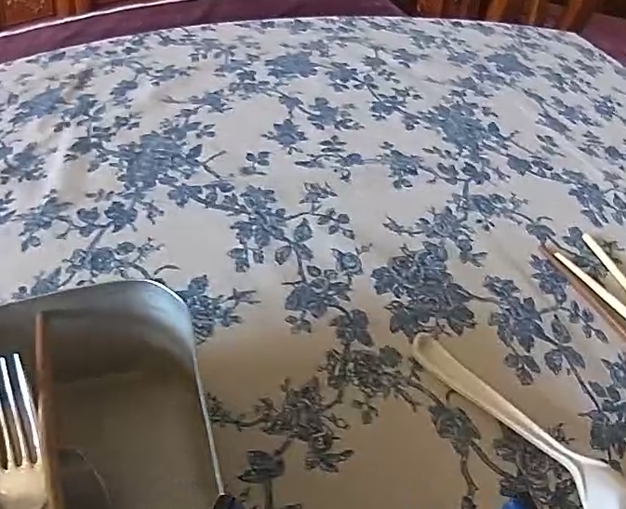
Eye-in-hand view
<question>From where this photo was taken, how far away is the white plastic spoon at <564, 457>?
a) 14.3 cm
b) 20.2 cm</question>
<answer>b)</answer>
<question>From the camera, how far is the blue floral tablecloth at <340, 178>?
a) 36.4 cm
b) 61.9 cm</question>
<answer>a)</answer>
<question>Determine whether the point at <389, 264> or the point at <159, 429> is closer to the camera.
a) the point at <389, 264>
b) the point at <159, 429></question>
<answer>b)</answer>
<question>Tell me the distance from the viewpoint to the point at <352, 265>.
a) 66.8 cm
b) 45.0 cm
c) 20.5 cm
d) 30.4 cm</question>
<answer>d)</answer>
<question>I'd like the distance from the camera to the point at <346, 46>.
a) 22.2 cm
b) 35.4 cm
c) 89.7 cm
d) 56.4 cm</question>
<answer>d)</answer>
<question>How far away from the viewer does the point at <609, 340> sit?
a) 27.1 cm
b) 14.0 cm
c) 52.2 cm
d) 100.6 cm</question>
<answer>a)</answer>
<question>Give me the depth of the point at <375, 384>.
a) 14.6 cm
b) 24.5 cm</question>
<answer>b)</answer>
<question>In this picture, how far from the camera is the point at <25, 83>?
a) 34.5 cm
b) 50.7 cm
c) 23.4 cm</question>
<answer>b)</answer>
